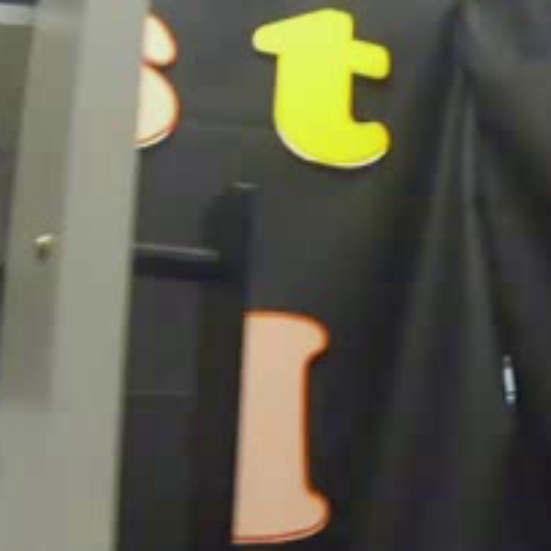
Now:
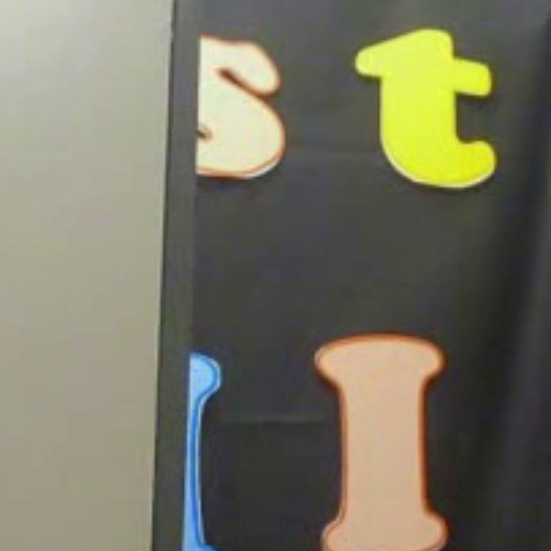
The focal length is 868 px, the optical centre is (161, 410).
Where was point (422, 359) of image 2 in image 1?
[307, 338]
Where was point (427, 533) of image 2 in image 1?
[310, 513]
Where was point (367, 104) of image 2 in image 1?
[262, 80]
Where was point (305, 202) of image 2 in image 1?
[195, 175]
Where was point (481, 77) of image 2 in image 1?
[379, 59]
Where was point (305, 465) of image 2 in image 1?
[177, 442]
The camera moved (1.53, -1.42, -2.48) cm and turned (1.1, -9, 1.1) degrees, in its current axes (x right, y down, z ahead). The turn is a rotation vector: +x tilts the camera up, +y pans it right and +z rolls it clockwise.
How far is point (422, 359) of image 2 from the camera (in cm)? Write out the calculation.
Same point in image 1: (307, 338)
Lens distortion: too large to triangulate
Depth: about 107.3 cm
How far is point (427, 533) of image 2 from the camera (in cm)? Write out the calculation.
Same point in image 1: (310, 513)
Lens distortion: too large to triangulate
Depth: about 105.5 cm
